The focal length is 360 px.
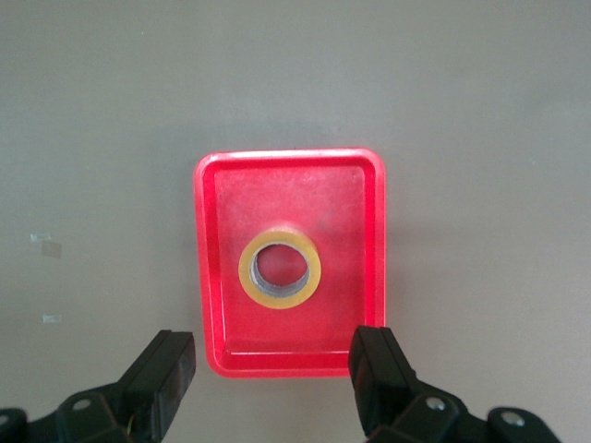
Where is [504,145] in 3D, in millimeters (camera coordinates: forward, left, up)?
(506, -295, 111)

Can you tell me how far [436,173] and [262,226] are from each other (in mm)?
264

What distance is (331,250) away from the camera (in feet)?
1.753

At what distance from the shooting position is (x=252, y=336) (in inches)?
21.91

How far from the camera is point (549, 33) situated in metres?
0.484

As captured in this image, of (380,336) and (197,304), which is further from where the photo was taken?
(197,304)

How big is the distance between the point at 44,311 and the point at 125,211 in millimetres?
214

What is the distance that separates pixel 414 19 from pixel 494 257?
360mm

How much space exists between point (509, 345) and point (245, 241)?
0.436 m

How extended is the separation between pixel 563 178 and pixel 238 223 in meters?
0.476

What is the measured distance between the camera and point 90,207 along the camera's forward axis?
1.763 ft

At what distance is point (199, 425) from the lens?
58.1 cm

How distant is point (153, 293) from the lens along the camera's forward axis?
1.815ft

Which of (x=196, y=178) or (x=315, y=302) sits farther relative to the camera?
(x=315, y=302)

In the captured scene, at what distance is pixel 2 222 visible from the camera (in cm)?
54.5

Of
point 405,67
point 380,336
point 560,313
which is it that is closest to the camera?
point 380,336

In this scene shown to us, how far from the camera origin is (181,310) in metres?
0.556

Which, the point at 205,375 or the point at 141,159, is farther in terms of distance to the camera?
the point at 205,375

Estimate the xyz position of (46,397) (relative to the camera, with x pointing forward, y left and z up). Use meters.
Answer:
(0.584, 0.414, -0.288)

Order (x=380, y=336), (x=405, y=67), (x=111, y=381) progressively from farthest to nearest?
(x=111, y=381) → (x=405, y=67) → (x=380, y=336)

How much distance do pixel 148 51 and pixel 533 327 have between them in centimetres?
70.2

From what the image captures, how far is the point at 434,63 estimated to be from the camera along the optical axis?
49.4cm

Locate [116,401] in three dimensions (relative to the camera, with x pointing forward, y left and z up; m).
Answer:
(0.119, 0.061, -0.060)
